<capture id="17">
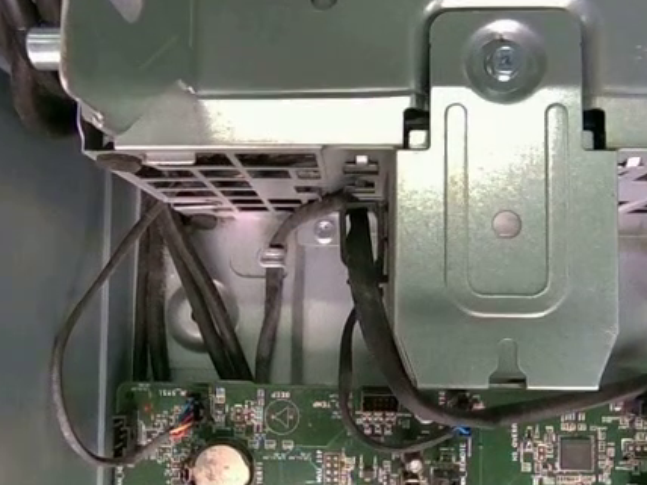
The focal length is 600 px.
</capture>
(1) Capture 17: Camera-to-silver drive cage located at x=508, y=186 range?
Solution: 0.131 meters.
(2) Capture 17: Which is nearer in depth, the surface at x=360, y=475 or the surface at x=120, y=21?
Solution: The surface at x=120, y=21.
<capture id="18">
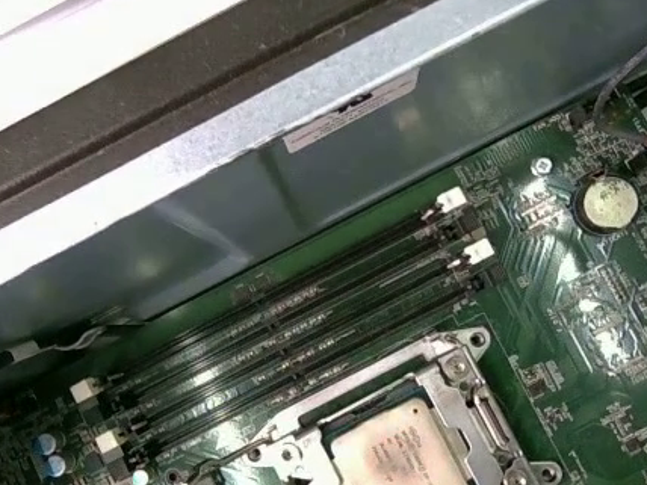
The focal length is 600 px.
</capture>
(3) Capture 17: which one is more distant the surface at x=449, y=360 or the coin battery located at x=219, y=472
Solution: The coin battery located at x=219, y=472.
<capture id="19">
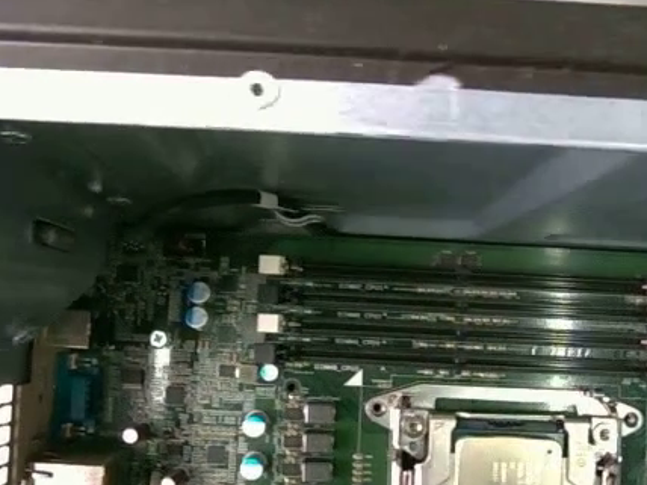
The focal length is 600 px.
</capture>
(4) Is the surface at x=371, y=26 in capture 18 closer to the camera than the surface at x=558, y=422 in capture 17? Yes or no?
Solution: Yes.
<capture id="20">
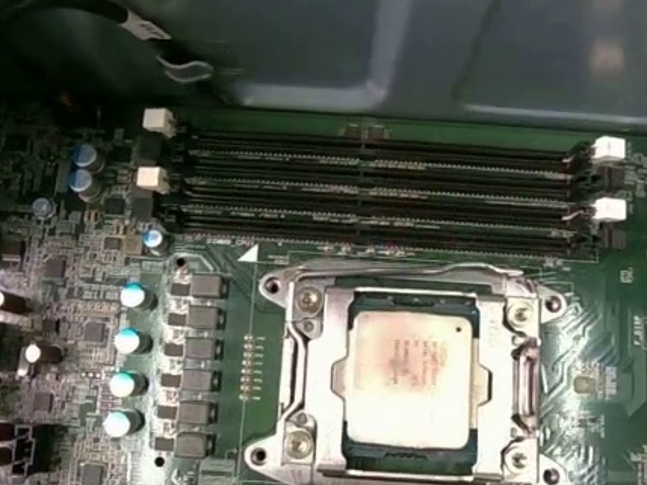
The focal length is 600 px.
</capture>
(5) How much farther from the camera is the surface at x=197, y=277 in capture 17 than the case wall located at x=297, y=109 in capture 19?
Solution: 0.144 meters.
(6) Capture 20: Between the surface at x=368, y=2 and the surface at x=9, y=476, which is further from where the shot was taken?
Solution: The surface at x=9, y=476.
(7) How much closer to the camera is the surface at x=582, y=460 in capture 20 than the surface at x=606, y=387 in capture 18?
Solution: 0.029 meters.
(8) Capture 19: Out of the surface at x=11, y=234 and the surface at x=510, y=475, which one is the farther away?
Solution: The surface at x=510, y=475.
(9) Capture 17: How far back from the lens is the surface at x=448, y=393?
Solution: 0.206 meters.
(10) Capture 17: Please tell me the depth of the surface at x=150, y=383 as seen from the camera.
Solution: 0.212 meters.
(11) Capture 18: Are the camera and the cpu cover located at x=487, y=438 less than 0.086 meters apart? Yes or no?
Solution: No.
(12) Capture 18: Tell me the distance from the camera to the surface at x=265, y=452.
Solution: 0.219 meters.
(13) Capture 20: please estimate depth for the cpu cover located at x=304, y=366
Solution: 0.191 meters.
